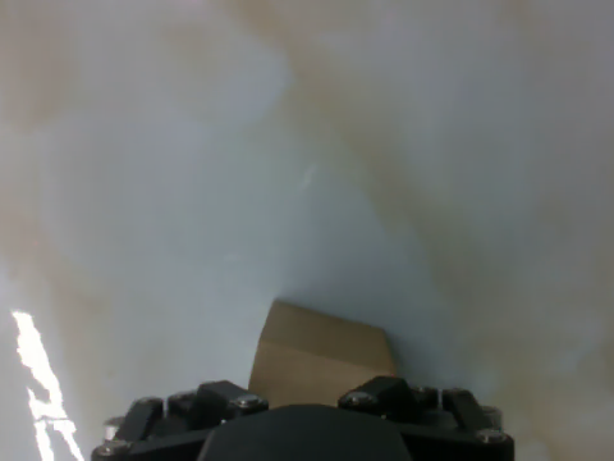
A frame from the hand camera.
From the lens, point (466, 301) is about 28.7 cm away.
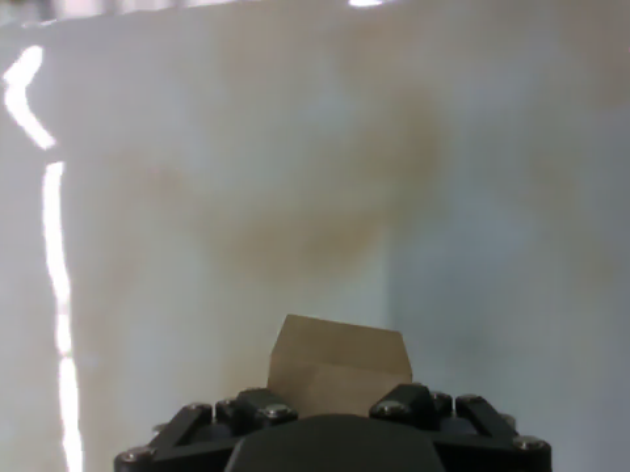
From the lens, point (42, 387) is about 39.0 cm away.
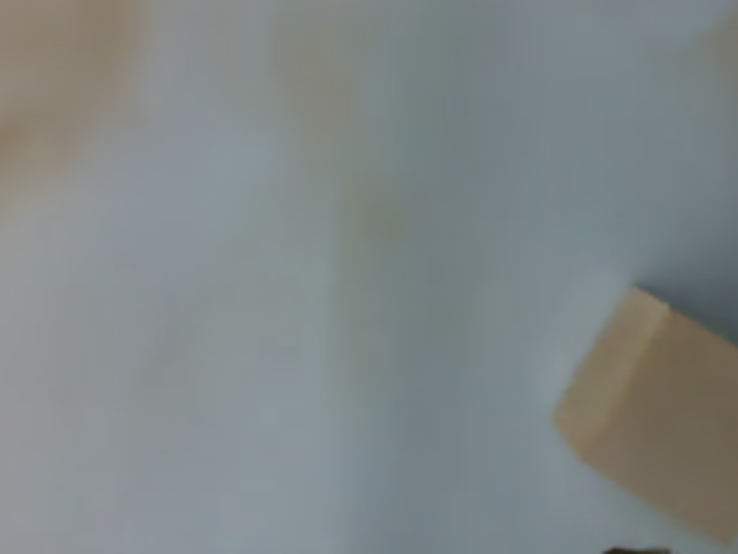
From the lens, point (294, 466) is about 43.0 cm away.
